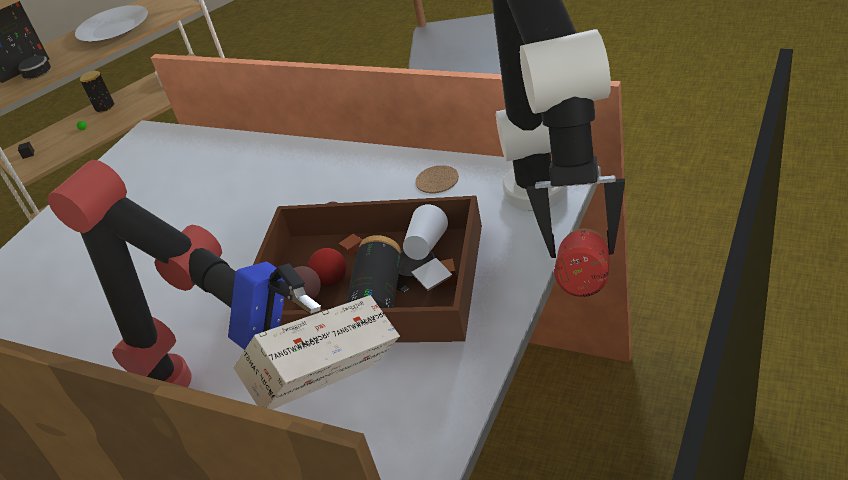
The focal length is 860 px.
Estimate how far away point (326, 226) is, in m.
1.71
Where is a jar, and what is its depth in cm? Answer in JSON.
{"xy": [376, 271], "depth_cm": 147.9}
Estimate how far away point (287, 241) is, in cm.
172.3
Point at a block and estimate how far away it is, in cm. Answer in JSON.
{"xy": [350, 244], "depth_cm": 165.9}
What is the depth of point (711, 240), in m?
2.58
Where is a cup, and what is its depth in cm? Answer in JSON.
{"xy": [424, 231], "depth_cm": 154.4}
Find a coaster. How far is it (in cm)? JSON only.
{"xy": [437, 179], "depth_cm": 179.8}
